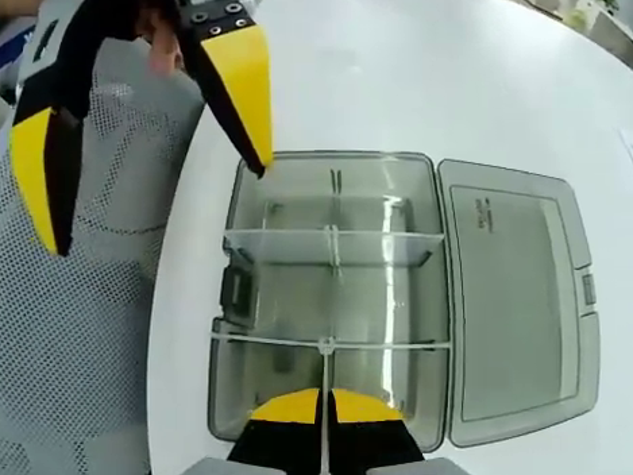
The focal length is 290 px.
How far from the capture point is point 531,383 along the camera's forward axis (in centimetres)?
12.1

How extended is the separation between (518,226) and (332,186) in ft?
0.43

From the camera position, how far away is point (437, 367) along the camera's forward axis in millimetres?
126

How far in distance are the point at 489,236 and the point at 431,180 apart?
0.05 m

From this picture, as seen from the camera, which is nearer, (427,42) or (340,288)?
(340,288)

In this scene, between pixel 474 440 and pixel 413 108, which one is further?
pixel 413 108

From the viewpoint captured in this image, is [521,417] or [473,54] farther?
[473,54]

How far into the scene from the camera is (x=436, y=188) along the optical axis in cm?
15.2

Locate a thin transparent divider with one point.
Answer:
(325, 370)

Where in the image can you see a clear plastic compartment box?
(334, 300)

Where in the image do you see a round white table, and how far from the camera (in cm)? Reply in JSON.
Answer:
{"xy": [469, 84], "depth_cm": 24.7}

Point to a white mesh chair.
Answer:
(64, 340)

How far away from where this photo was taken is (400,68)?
0.855 feet

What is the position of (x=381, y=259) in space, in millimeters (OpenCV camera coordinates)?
(40, 13, 173)

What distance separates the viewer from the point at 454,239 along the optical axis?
0.15 meters

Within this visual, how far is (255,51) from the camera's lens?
7.1 cm

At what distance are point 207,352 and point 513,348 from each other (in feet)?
0.65

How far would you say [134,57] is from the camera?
193 millimetres

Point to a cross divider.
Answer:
(334, 340)

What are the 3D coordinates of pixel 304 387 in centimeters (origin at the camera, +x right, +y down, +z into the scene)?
(-0.7, 9.1, 15.6)

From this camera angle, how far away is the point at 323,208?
199 millimetres

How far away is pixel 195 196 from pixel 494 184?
22.4cm
